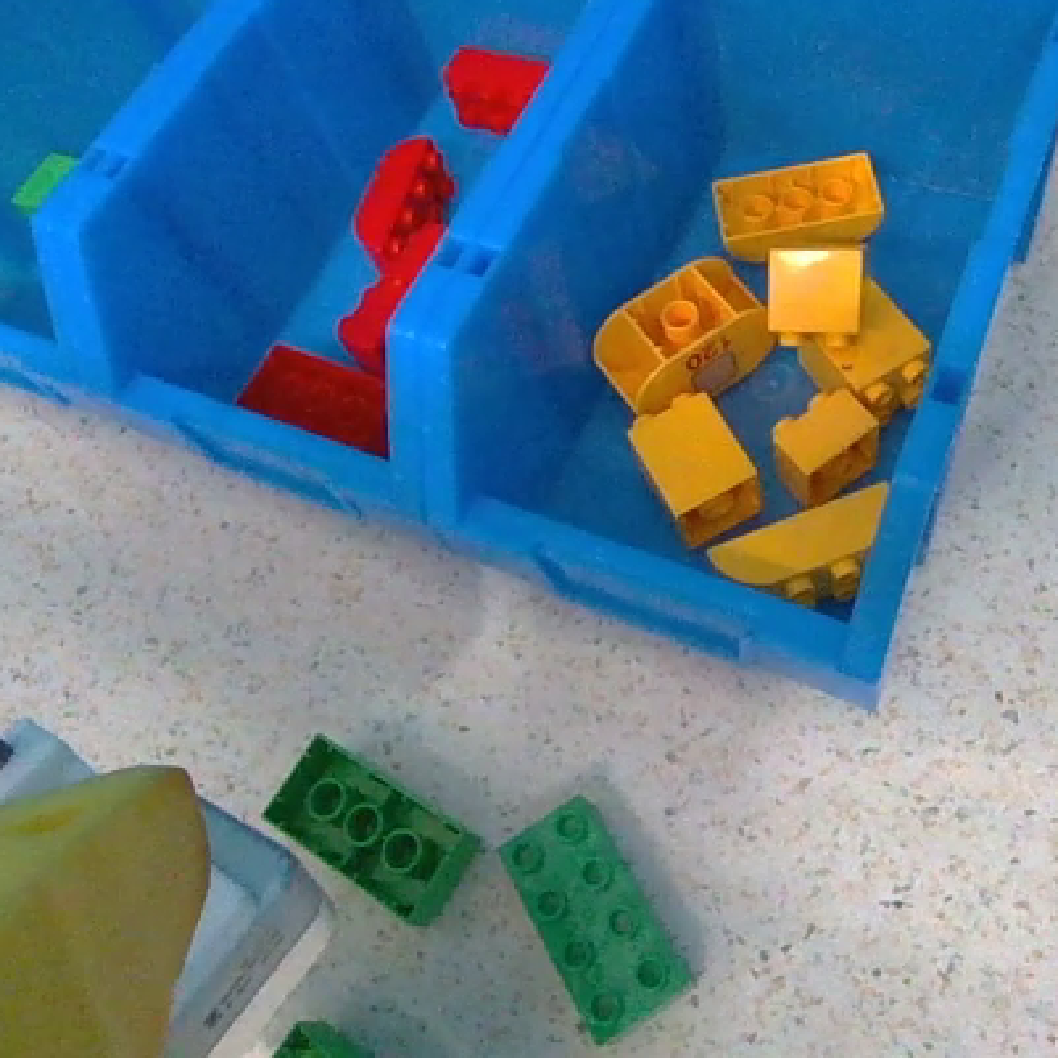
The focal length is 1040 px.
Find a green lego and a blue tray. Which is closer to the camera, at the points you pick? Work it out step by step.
Green lego: pixel (613, 953), depth ≈ 30.1 cm
Blue tray: pixel (225, 30), depth ≈ 39.0 cm
Depths: 30.1 < 39.0
Answer: green lego
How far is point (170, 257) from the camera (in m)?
0.387
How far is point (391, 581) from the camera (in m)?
0.393
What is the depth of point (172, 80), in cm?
38.0
